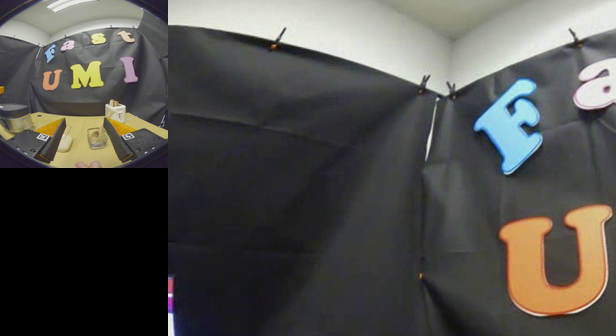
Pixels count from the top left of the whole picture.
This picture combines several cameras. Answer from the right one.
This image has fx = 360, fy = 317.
**The surface at <489, 187> is how far from the camera?**
104.1cm

**Distance, the surface at <489, 187> to the surface at <441, 68>?**
134.1cm

**Tell me how far into the scene the surface at <489, 2> sits, measured from the camera.**
200.9cm

**What's the as-the-crow-flies distance from the surface at <489, 2> to the surface at <441, 270>?**
191.8cm

**Given 500cm, is the surface at <354, 36> nearer the camera than that? (Y/N)**
Y

**What is the depth value of the surface at <441, 68>?**
213.1cm

**Depth reading at the surface at <441, 270>?**
98.2cm

**Depth-wise, which is further back, the surface at <380, 187> or the surface at <326, 252>?**
the surface at <380, 187>

